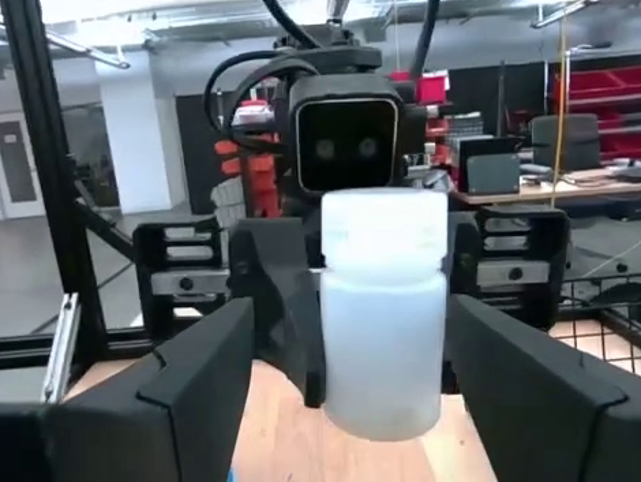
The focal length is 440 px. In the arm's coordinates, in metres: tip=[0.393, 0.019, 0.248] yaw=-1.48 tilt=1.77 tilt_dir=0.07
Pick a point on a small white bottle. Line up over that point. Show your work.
Small white bottle: pixel (383, 223)
Where the gripper would land: (349, 312)
Offset right in the picture ~ 0.010 m
Offset up in the picture ~ -0.003 m
Picture right, in the arm's axes = (cos(yaw), sin(yaw)) = (cos(-1.48), sin(-1.48)) = (0.091, -0.996)
Picture up, in the arm's axes = (-sin(yaw), cos(yaw)) = (0.996, 0.091)
Move = offset right * picture right + offset up * picture up = 0.010 * (0.091, -0.996) + (-0.003) * (0.996, 0.091) = (-0.002, -0.010) m
Goal = tip + move = (0.393, 0.019) + (-0.002, -0.010) = (0.391, 0.009) m
Distance to move = sqrt((-0.002)**2 + (-0.010)**2) = 0.010 m
Lined up already (within 0.02 m)? 0.010 < 0.02, so yes
